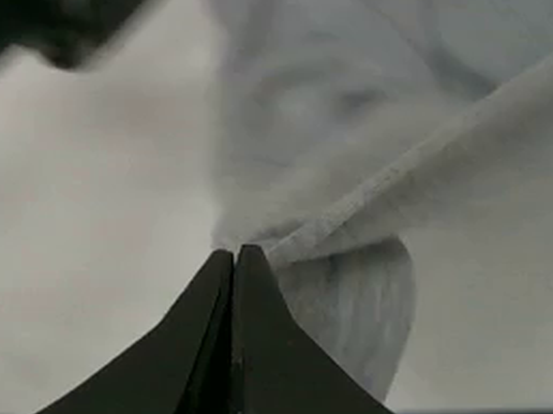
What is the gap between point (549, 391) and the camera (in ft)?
1.158

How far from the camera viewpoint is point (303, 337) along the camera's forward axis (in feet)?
0.339

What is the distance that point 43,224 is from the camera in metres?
0.576

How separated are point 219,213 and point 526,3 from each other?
7.79 inches

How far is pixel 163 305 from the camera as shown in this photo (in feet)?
1.619

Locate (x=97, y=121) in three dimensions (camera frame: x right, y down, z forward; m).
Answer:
(-0.121, -0.058, 0.565)

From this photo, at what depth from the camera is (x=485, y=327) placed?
0.375m

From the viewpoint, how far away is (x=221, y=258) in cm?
14.2

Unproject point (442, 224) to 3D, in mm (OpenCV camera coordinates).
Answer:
(76, 8, 390)

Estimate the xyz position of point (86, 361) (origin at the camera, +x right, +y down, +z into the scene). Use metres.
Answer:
(-0.117, 0.095, 0.523)

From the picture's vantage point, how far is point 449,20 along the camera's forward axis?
0.389 m

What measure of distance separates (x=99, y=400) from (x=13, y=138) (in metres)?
0.565

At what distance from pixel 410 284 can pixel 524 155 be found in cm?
7.8

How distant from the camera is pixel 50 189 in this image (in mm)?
581

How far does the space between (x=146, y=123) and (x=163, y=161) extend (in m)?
0.033

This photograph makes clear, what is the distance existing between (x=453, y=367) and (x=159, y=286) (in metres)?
0.191

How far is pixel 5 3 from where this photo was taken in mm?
356
